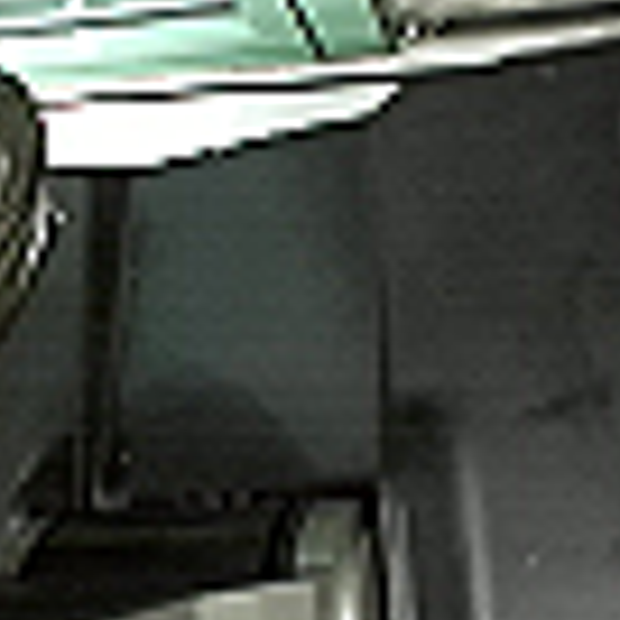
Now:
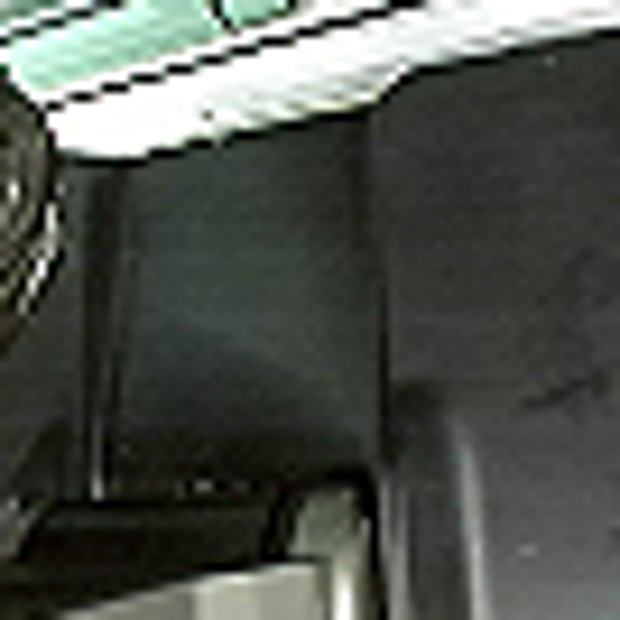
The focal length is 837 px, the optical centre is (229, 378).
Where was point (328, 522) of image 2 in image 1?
[329, 538]
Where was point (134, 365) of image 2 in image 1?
[134, 376]
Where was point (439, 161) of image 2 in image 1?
[438, 171]
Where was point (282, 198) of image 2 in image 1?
[281, 209]
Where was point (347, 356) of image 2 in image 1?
[347, 366]
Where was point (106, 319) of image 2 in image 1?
[106, 329]
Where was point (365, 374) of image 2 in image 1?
[366, 385]
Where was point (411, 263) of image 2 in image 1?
[412, 273]
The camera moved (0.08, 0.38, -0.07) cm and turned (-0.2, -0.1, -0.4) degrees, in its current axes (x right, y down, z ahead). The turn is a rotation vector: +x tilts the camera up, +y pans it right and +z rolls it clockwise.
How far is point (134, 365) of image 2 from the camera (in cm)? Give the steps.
In image 1: (134, 376)
Lens distortion: small
With the camera's turn undone = (134, 376) rotated by (0.2, 0.1, 0.4) degrees = (136, 372)
Disparity in y = 372 − 365 = 7 px, too small to triangulate
Depth by eye ≈ 47.7 cm
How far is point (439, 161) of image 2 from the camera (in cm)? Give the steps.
In image 1: (438, 171)
Lens distortion: small
With the camera's turn undone = (438, 171) rotated by (0.2, 0.1, 0.4) degrees = (441, 169)
Disparity in y = 169 − 161 = 8 px, too small to triangulate
Depth by eye ≈ 39.3 cm
